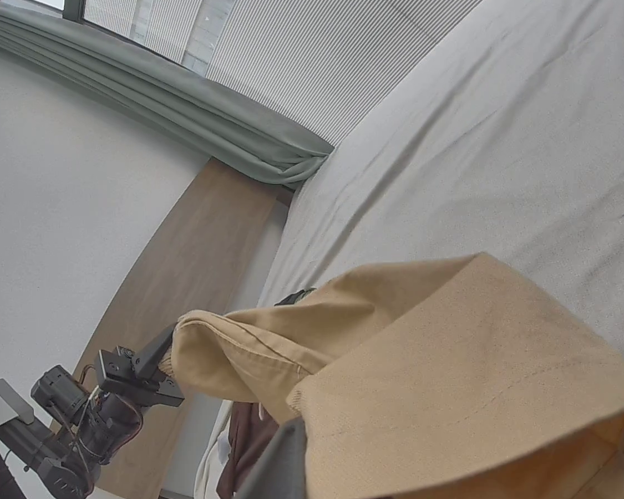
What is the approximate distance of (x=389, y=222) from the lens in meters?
0.541

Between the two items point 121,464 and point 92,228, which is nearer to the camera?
point 121,464

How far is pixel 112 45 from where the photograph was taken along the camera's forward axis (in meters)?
1.011

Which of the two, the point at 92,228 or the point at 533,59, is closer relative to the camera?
the point at 533,59

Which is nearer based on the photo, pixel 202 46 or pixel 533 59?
pixel 533 59

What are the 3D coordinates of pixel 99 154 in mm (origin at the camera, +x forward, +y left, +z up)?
(1112, 979, 454)

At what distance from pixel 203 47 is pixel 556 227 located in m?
1.516

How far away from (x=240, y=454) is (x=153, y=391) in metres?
0.305

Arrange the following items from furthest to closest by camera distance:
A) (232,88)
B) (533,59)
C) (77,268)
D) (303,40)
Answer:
(232,88)
(303,40)
(77,268)
(533,59)

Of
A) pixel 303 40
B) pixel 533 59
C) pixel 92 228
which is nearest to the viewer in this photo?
pixel 533 59

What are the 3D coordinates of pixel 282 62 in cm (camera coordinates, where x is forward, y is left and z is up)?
(116.9, 13.3, 84.0)

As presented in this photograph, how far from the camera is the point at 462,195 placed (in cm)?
38.9

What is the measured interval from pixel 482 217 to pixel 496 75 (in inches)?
13.36

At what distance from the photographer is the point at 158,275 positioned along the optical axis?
988 mm

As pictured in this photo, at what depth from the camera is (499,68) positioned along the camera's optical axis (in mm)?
441

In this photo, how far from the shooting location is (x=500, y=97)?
1.326 ft

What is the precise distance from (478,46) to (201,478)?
1372mm

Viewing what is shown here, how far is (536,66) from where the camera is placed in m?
0.348

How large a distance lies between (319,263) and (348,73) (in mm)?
923

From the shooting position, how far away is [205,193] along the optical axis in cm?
126.4

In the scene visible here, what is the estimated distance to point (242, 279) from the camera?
3.957ft

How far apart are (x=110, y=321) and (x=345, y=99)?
1.308m

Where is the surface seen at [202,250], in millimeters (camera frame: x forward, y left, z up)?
(1125, 447, 0)
